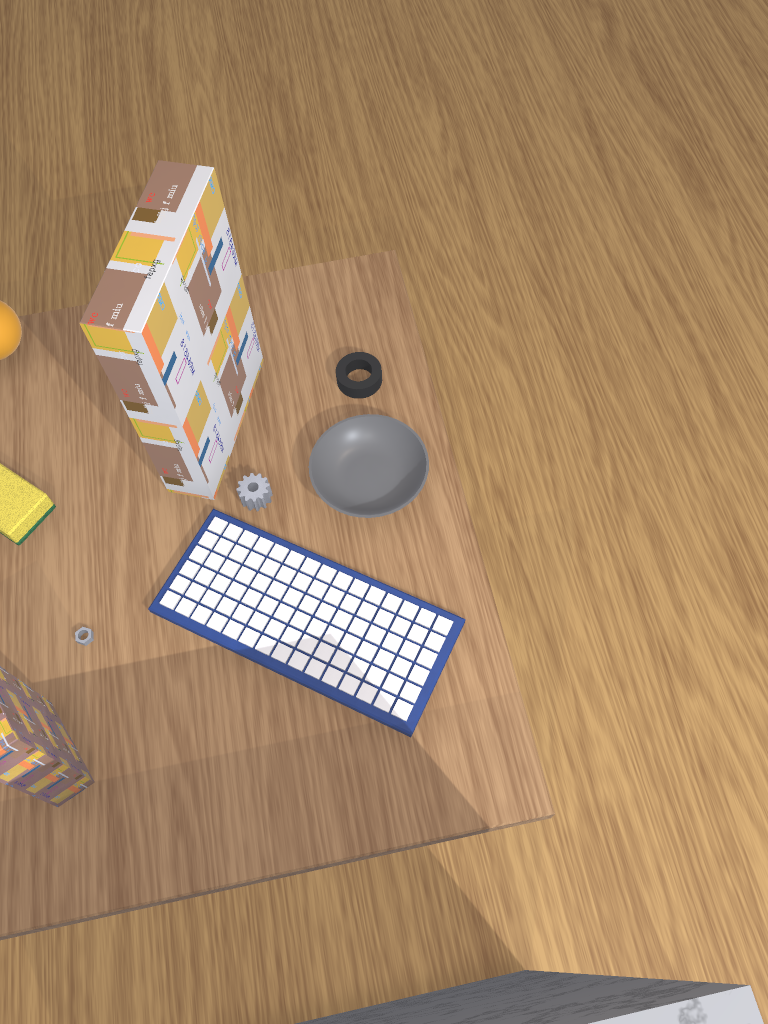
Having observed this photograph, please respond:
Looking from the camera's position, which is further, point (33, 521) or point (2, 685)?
point (33, 521)

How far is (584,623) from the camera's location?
158.9 centimetres

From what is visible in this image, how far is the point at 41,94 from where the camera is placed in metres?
2.35

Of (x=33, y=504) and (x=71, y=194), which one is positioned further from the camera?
(x=71, y=194)

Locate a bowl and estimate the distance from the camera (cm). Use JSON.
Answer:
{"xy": [368, 466], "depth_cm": 97.0}

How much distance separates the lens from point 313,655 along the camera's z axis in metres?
0.86

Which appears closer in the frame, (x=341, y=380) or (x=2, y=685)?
(x=2, y=685)

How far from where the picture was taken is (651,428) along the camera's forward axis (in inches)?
70.10

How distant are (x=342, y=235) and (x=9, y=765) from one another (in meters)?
1.64

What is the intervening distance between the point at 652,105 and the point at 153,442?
6.336ft

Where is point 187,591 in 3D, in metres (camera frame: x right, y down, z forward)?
(-0.204, 0.083, 0.892)

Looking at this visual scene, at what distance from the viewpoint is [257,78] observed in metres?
2.35

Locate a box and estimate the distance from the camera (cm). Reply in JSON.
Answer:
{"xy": [178, 328], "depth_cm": 77.8}

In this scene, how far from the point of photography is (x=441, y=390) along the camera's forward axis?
1.84m

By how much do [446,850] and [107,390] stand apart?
91.1 cm

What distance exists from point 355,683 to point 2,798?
1.155 feet

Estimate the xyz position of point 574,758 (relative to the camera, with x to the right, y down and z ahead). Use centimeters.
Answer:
(32.7, 42.4, 147.6)

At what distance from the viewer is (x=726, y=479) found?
1719mm

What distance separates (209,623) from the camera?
2.870 feet
